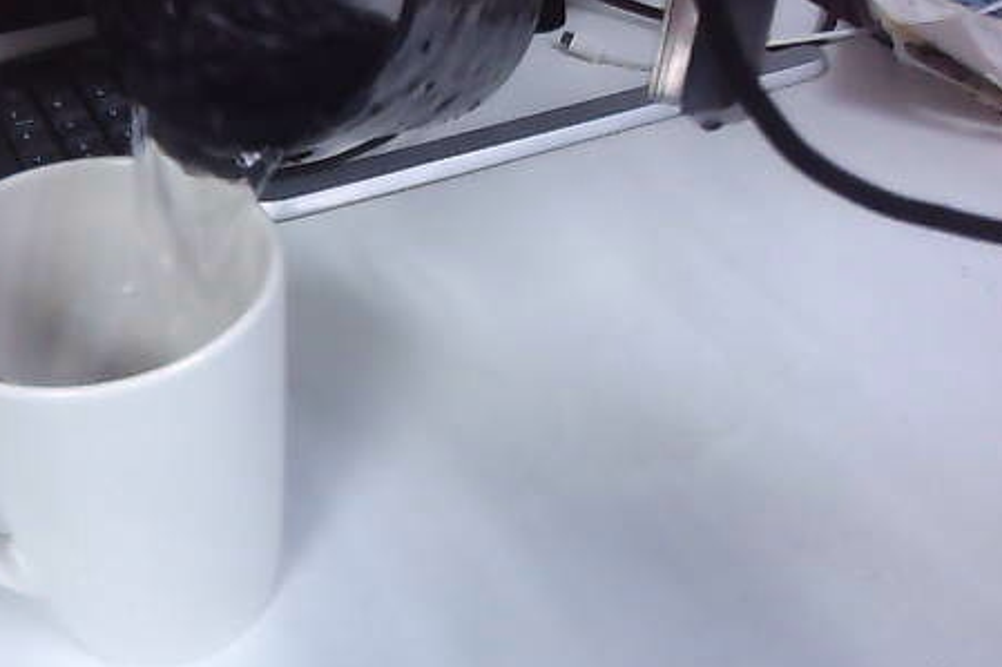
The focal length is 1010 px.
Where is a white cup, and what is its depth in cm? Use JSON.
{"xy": [130, 482], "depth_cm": 22.3}
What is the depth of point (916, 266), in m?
0.413
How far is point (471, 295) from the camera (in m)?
0.403
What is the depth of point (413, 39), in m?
0.195
